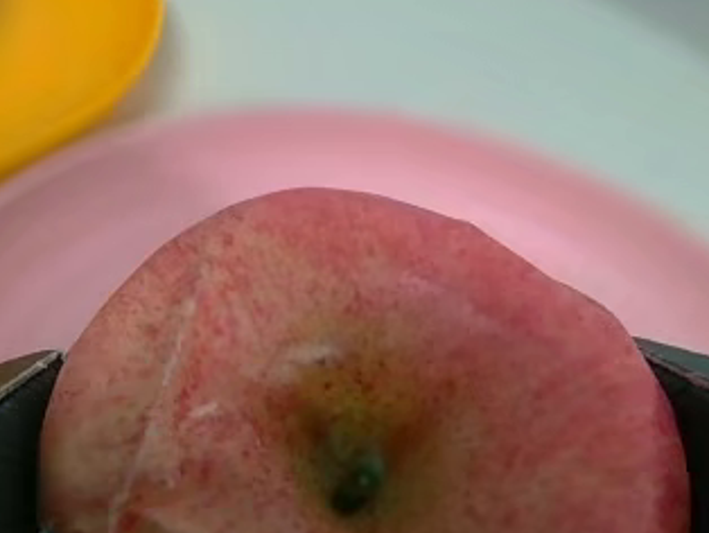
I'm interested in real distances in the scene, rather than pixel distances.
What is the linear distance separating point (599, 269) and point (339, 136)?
0.07m

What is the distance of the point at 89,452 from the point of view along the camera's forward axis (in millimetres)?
75

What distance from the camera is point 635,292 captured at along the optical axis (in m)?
0.22

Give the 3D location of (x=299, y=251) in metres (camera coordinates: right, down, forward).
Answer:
(-0.006, -0.001, 0.088)

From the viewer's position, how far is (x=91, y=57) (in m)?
0.24

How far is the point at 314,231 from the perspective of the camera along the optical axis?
9.0 centimetres

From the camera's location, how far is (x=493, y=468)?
0.08 metres

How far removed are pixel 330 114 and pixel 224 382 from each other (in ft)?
0.50

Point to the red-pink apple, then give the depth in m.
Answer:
[353, 507], 0.078 m

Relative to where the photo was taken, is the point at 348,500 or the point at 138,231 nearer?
the point at 348,500

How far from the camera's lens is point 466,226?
9.5 centimetres

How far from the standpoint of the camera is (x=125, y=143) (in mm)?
194

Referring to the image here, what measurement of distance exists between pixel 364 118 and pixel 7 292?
0.328 feet

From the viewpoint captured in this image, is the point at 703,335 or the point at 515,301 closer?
the point at 515,301

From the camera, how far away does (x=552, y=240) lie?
22.6 cm

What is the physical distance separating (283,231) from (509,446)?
30 millimetres

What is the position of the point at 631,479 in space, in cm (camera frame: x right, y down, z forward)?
(2.3, 1.8, 7.6)
